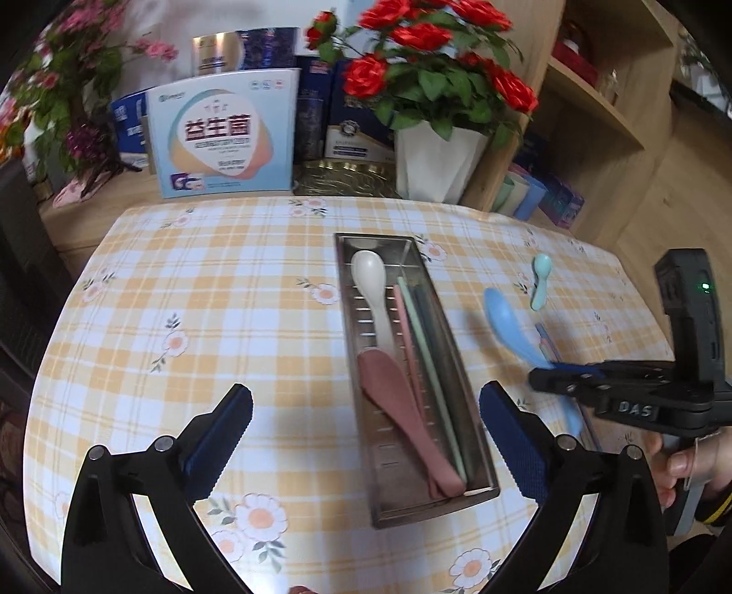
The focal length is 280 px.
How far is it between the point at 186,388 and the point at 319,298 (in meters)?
0.164

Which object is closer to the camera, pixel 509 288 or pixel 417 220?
pixel 509 288

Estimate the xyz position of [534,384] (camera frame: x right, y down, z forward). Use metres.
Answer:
(0.129, 0.061, 0.179)

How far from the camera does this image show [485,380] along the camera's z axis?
26.4 cm

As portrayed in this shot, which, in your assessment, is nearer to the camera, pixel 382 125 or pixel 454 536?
pixel 454 536

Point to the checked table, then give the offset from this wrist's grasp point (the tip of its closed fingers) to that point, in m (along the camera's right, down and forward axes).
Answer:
[206, 311], offset (-0.164, -0.027, 0.130)

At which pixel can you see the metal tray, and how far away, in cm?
(447, 365), 24.0 cm

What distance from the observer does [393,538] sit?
15.7cm

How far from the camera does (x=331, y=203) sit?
43.2cm

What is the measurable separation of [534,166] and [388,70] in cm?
67.0

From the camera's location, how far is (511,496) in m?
0.183

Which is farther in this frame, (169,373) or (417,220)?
(417,220)

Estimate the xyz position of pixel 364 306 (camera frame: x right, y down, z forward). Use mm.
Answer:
(1, 3, 303)

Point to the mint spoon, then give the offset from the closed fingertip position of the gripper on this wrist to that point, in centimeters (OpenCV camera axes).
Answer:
(540,281), offset (27.0, -6.8, 23.9)

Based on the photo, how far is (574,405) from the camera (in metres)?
0.255

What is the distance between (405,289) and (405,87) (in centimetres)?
27.5

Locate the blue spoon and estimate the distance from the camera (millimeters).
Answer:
(508, 320), 213 millimeters

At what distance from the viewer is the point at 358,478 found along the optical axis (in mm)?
186

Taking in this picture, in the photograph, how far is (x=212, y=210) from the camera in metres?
0.378

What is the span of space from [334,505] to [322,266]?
0.255 meters

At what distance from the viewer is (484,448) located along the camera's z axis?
0.586 ft
